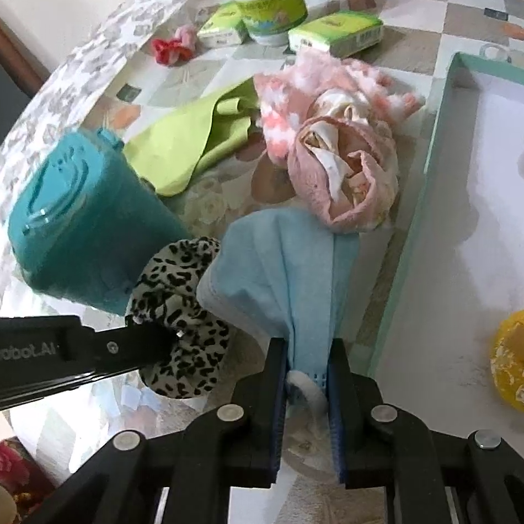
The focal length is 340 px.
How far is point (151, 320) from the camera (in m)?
0.146
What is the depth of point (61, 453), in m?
0.170
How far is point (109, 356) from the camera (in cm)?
10.6
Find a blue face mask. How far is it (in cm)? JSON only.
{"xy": [278, 277], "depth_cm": 11.7}
